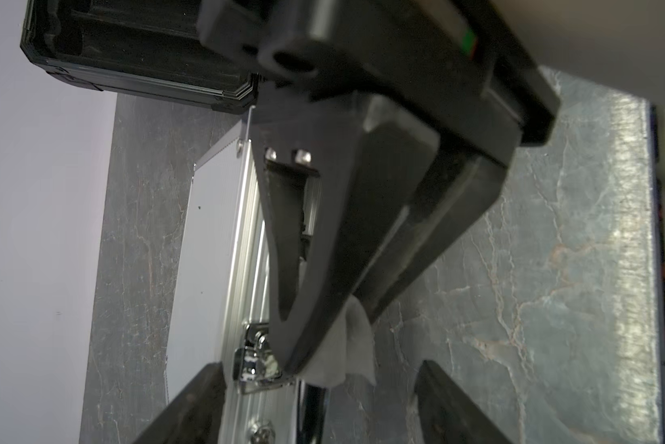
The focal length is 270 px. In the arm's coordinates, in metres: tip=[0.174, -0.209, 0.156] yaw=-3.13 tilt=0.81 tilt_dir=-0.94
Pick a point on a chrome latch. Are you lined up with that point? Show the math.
Chrome latch: pixel (254, 362)
Spot straight below the gripper: (315, 377)
Offset right in the image: about -0.026 m
Offset up in the image: about 0.002 m
Image right, in the arm's axes = (cos(yaw), sin(yaw)) = (cos(-3.13), sin(-3.13)) = (-1.000, -0.012)
Image up, in the arm's axes = (-sin(yaw), cos(yaw)) = (0.012, -1.000)
Move = offset right * image right + offset up * image up = -0.026 * (-1.000, -0.012) + 0.002 * (0.012, -1.000) = (0.026, -0.002) m
Goal = tip + move = (0.174, -0.209) + (0.026, -0.002) = (0.200, -0.211) m
Length of the move = sqrt(0.026^2 + (-0.002)^2) = 0.026 m
Lined up (within 0.02 m)? 0.026 >= 0.02, so no
